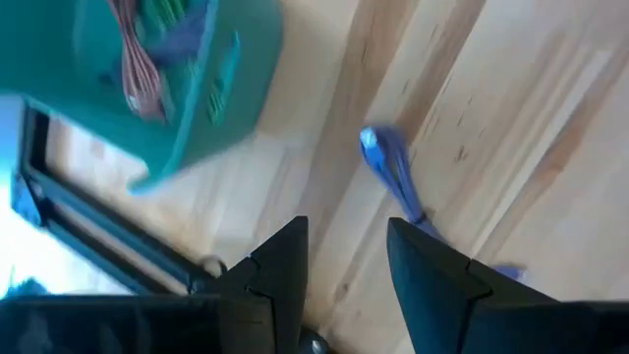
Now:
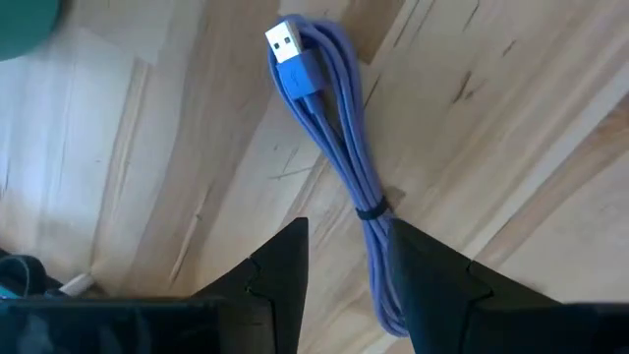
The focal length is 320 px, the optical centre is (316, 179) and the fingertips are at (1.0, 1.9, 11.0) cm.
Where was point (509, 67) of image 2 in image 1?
[483, 143]
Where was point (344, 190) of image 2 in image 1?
[401, 210]
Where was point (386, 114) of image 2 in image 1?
[422, 169]
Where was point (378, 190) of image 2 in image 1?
[420, 209]
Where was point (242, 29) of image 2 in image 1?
[346, 129]
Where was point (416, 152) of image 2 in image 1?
[439, 188]
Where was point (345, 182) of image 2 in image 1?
[401, 205]
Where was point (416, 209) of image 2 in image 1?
[443, 219]
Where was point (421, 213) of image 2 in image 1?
[446, 222]
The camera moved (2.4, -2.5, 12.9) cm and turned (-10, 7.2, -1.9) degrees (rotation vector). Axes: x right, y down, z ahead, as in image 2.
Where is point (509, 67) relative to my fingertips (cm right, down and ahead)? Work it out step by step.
Match in image 1: (483, 143)
Lens distortion: small
With the camera's turn undone = (483, 143) rotated by (10, -7.2, 1.9) degrees = (441, 93)
Shift in x = 441 - 509 = -68 px
Pixels from centre = 441 - 316 = 125 px
Depth = (focal length × move right - pixels from centre × move ahead) / shift = (320 × 2.4 - 125 × 12.9) / (-68) = (768 - 1612.5) / (-68) = -844.5 / (-68) = 12.4 cm
Right of the camera = (x - centre x) × depth / focal length = (509 - 316) × 12.4 / 320 = 7.5 cm
Down from the camera = (y - centre y) × depth / focal length = (67 - 179) × 12.4 / 320 = -4.3 cm
From the fingertips = (right, down, depth) - fingertips = (7.5, -4.3, 12.4) - (1.0, 1.9, 11.0) = (6.5, -6.2, 1.4) cm
Between the fingers? no
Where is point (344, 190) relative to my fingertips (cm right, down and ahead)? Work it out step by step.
Match in image 1: (401, 210)
Lens distortion: small
With the camera's turn undone = (401, 210) rotated by (10, -7.2, 1.9) degrees = (359, 156)
Shift in y = 156 - 190 = -34 px
Pixels from centre = 156 - 179 = -23 px
Depth = (focal length × move down - pixels from centre × move ahead) / shift = (320 × (-2.5) - (-23) × 12.9) / (-34) = (-800 - (-296.7)) / (-34) = -503.3 / (-34) = 14.8 cm
Right of the camera = (x - centre x) × depth / focal length = (344 - 316) × 14.8 / 320 = 1.3 cm
Down from the camera = (y - centre y) × depth / focal length = (190 - 179) × 14.8 / 320 = 0.5 cm
From the fingertips = (right, down, depth) - fingertips = (1.3, 0.5, 14.8) - (1.0, 1.9, 11.0) = (0.3, -1.4, 3.8) cm
Between the fingers? no
